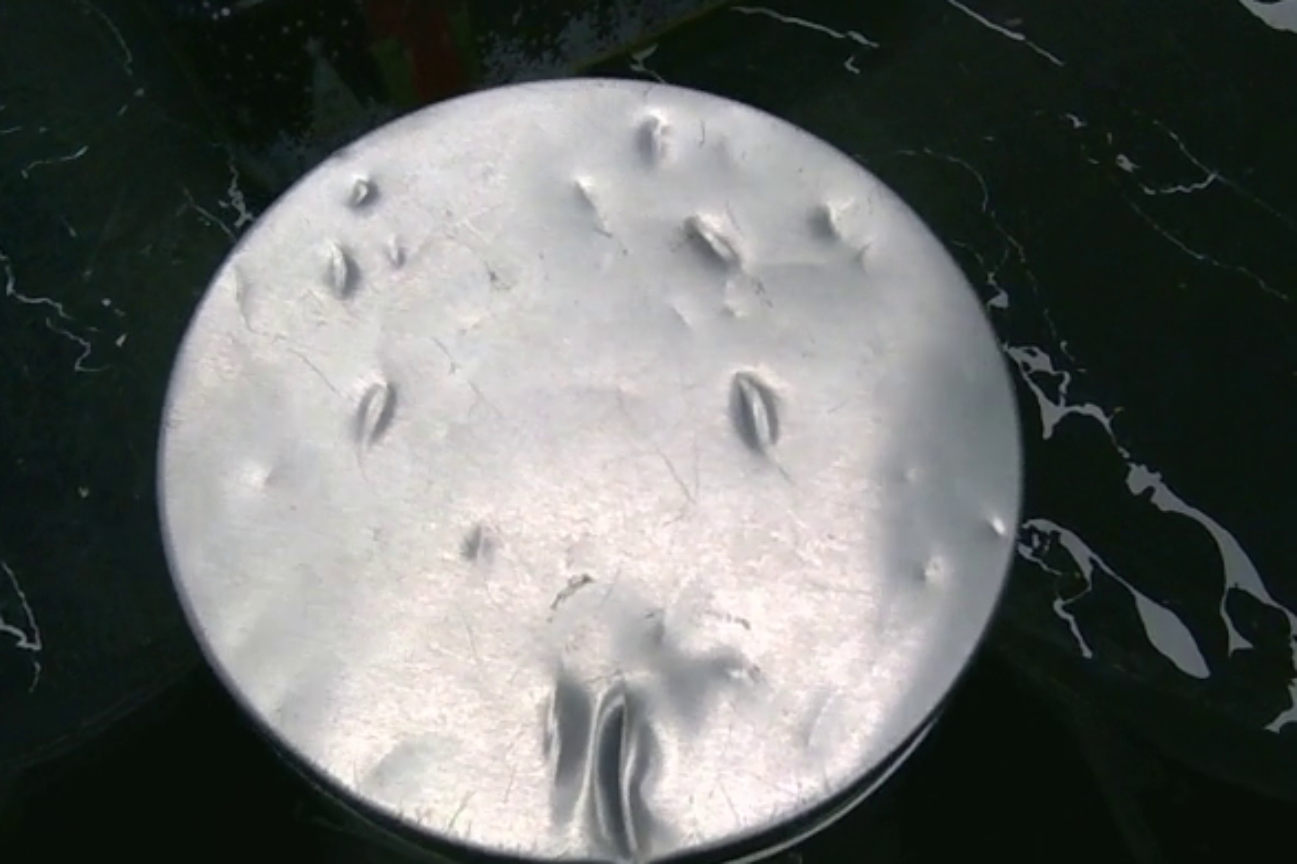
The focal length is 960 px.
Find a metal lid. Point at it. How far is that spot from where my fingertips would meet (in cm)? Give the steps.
Where the fingertips would meet: at (610, 600), depth: about 14.9 cm
Metal lid: at (593, 432), depth: about 8.9 cm
Forward = object depth - fingertip depth = 8.9 - 14.9 = -6.0 cm
Right of the fingertips: about -0.1 cm
Down from the fingertips: about -2.3 cm
Total distance = sqrt(forward^2 + right^2 + down^2) = sqrt((-6.0)^2 + (-0.1)^2 + (-2.3)^2) = 6.4 cm
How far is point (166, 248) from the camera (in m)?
0.179
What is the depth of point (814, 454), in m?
0.088
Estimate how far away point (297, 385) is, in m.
0.090
